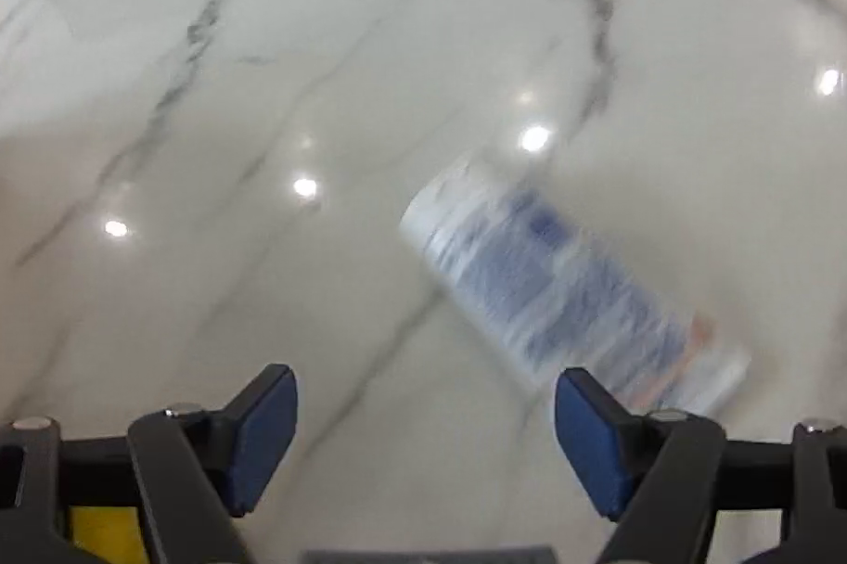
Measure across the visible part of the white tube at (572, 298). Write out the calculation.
Real size ~ 4.5 cm
Edge pixels: (516, 370), (609, 252)
Size in the image = sqrt((609 - 516)**2 + (370 - 252)**2) = 150 px
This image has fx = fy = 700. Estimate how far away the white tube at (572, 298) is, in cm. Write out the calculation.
Distance from the camera = focal length * real size / size in the image = 700 * 4.5 / 150 = 21.0 cm
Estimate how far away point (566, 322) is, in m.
0.198
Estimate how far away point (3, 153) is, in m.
0.346
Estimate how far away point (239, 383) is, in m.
0.235
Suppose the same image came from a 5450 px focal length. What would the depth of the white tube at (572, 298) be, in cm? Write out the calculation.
Distance from the camera = focal length * real size / size in the image = 5450 * 4.5 / 150 = 163.5 cm
